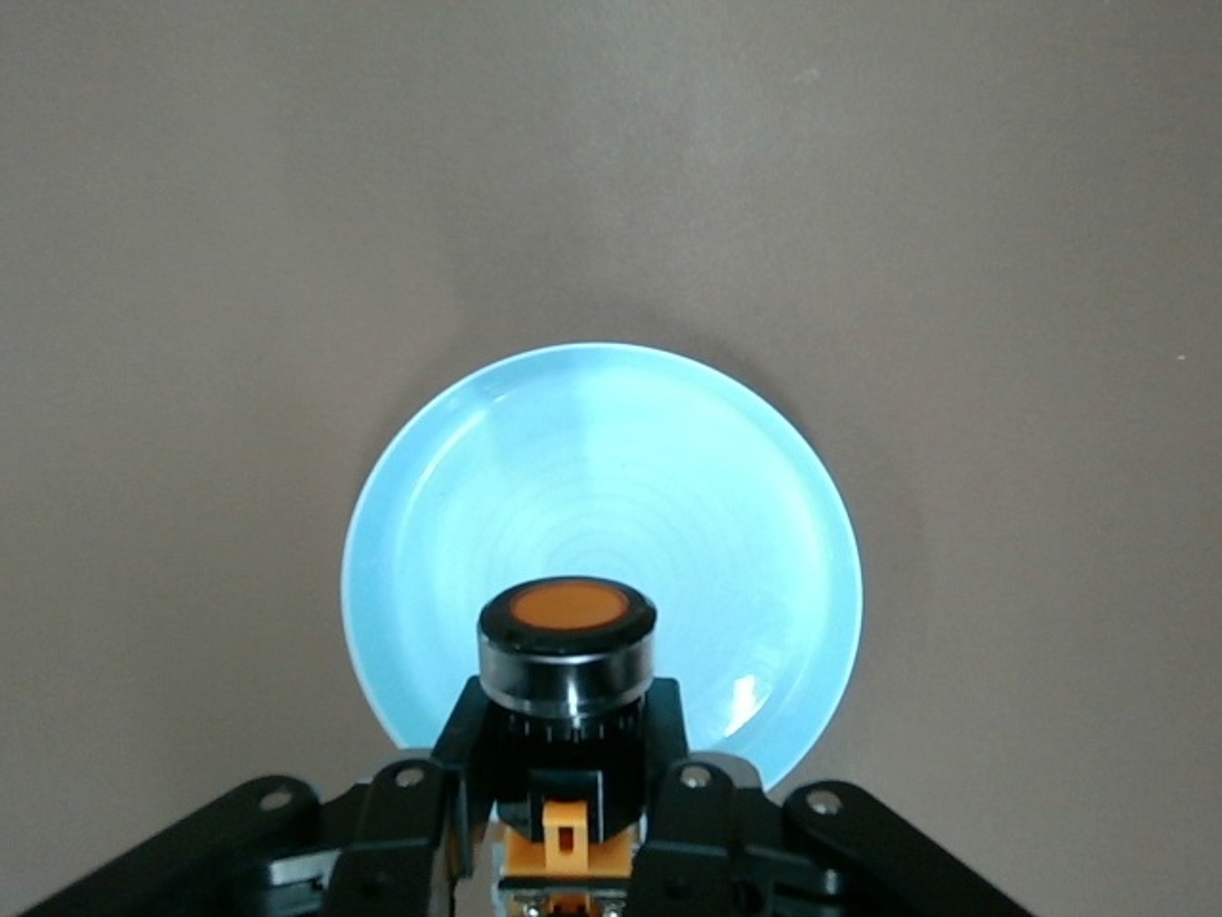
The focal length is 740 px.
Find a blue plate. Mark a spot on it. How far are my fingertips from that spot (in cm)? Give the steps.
Where the fingertips would meet: pixel (570, 746), depth ≈ 16.4 cm
Blue plate: pixel (621, 463), depth ≈ 26.7 cm
Forward = object depth - fingertip depth = 26.7 - 16.4 = 10.3 cm
Right of the fingertips ≈ 1.2 cm
Down from the fingertips ≈ -6.4 cm
Distance = √(forward² + right² + down²) = √(10.3² + 1.2² + (-6.4)²) = 12.2 cm
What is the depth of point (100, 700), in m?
0.30
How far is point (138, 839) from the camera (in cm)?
30.5
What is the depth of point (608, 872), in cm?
14.5
